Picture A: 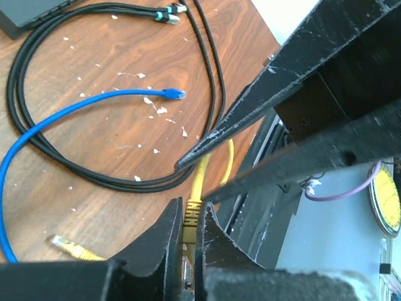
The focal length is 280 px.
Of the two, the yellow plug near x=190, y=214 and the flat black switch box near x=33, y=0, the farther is the flat black switch box.
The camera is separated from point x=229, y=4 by 57.4 centimetres.
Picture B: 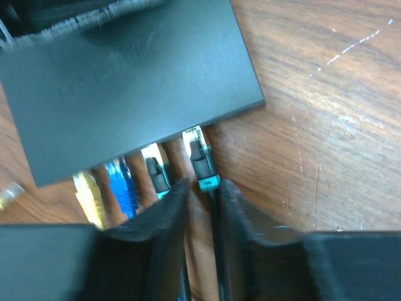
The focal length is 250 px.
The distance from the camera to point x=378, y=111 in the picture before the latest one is 11.0 centimetres.
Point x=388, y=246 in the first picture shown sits 81.0 centimetres from the camera.
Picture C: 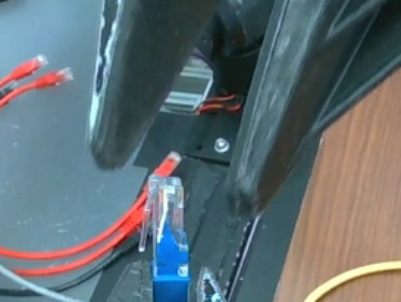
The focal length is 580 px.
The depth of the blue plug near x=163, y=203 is 13.1 centimetres.
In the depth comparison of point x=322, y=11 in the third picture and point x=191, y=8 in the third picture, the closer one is point x=322, y=11 in the third picture.
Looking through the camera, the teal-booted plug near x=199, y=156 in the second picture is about 13.4 centimetres away.
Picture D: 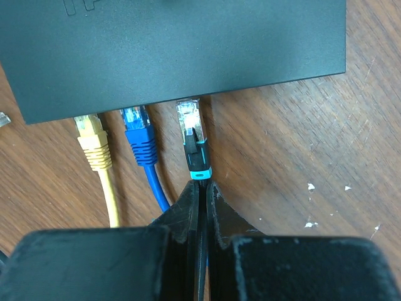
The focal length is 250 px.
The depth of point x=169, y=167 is 15.3 centimetres.
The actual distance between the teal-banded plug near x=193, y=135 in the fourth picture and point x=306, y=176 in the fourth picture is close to 6.9 centimetres.
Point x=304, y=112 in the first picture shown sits 16.4 centimetres from the camera.
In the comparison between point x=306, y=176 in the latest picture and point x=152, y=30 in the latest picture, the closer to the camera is point x=152, y=30 in the latest picture.
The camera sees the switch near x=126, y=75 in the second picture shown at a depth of 13.5 centimetres.
